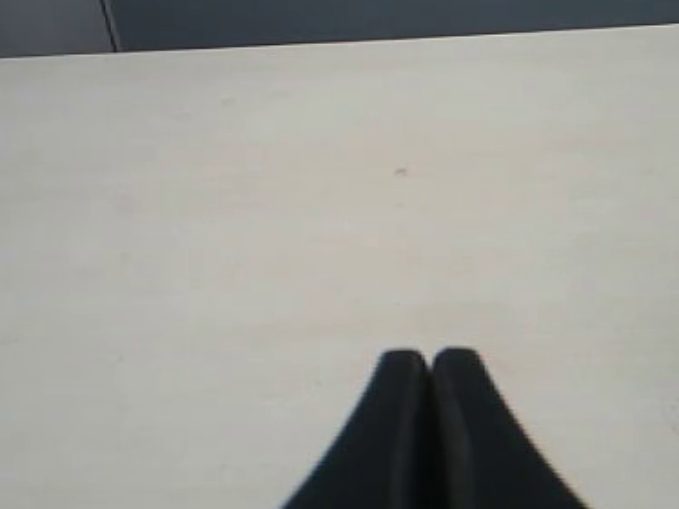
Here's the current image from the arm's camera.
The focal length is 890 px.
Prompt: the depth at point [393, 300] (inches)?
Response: 17.6

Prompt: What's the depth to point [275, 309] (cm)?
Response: 45.1

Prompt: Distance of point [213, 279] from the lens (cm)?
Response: 47.7

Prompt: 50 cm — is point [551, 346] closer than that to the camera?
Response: yes

